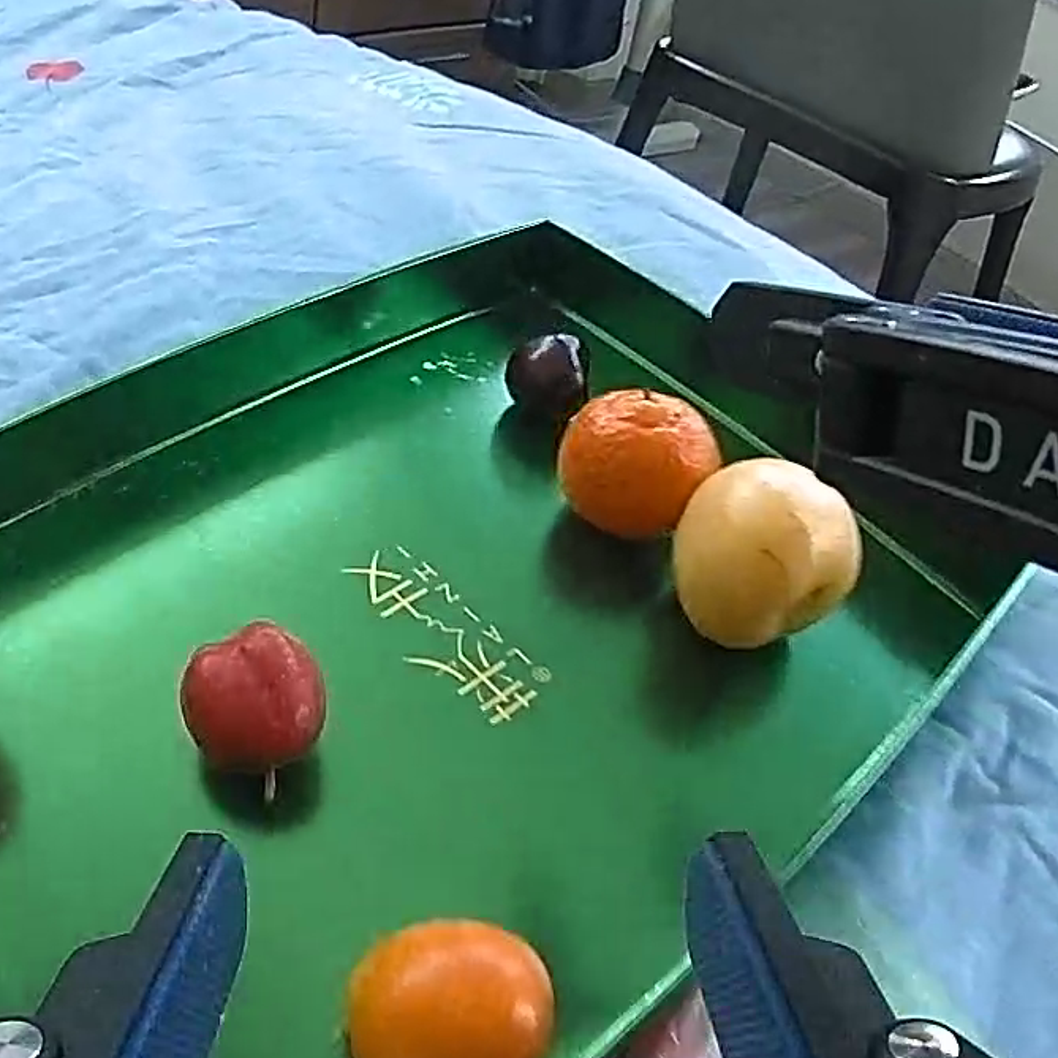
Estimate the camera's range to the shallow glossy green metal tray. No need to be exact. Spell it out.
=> Twenty-six centimetres.
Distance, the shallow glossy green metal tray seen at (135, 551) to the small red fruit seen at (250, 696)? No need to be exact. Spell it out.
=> Eight centimetres.
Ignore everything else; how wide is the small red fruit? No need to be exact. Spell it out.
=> Three centimetres.
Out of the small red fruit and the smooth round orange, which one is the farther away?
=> The small red fruit.
